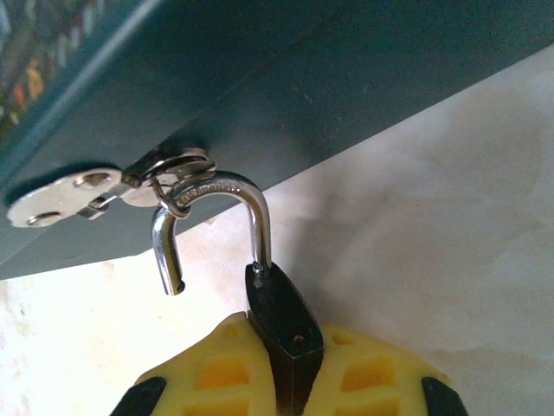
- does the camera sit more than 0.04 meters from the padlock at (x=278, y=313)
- yes
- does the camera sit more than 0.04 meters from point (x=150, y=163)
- yes
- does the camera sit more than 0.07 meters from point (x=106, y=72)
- no
